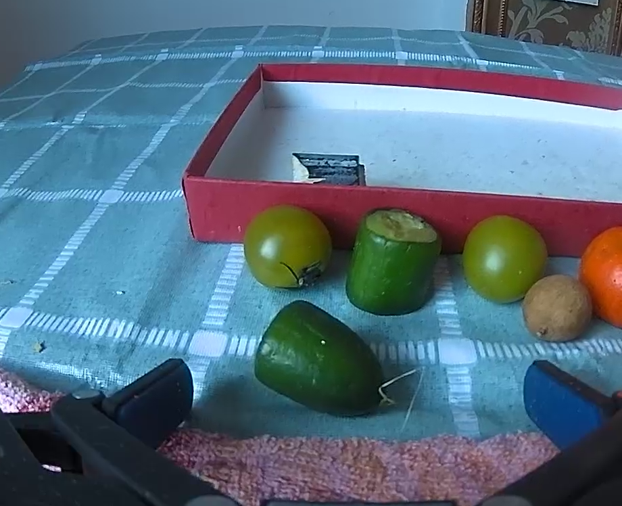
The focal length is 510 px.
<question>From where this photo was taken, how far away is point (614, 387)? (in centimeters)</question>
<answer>Maybe 15.0 cm.</answer>
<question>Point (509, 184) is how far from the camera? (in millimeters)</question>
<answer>Somewhere near 268 mm.</answer>
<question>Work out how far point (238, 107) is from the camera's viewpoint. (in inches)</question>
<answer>About 11.8 in.</answer>
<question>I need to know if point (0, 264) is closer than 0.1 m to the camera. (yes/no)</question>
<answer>no</answer>
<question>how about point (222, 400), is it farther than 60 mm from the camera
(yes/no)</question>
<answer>yes</answer>
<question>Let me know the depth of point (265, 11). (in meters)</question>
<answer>Around 0.813 m.</answer>
